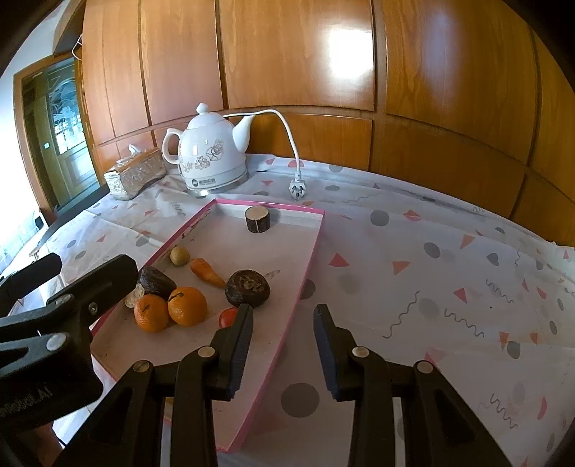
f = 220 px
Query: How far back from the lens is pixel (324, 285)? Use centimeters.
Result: ~24.3 centimeters
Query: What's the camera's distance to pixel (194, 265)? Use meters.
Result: ~0.247 meters
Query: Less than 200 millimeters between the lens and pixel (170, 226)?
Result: no
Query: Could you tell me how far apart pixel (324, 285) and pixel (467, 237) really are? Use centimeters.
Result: ~26.1 centimeters
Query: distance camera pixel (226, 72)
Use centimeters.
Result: ~41.3 centimeters
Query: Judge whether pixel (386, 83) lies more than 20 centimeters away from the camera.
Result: yes
